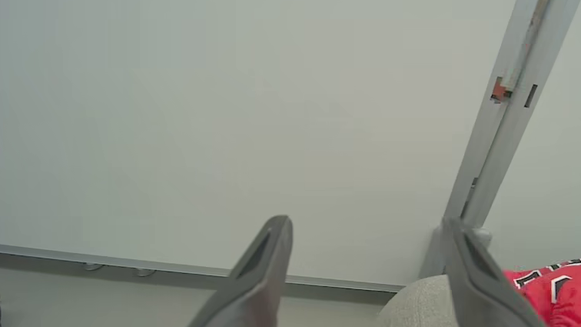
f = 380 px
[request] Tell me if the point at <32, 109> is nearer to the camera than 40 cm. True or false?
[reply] False
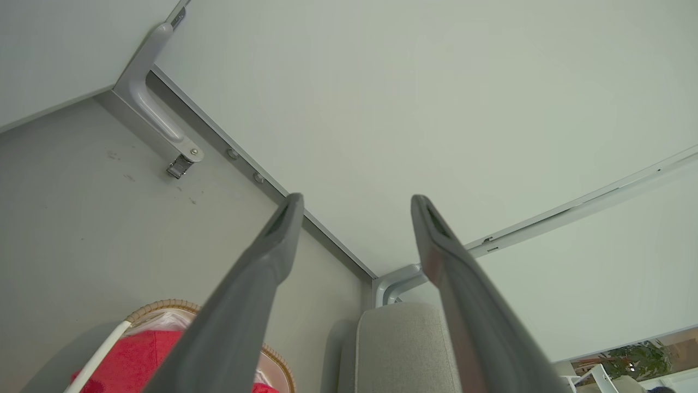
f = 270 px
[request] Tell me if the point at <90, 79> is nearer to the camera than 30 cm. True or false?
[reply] False
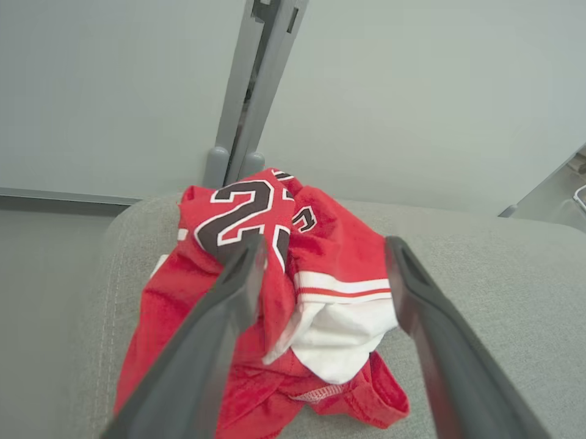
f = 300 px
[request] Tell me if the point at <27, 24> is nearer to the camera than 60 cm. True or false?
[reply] True
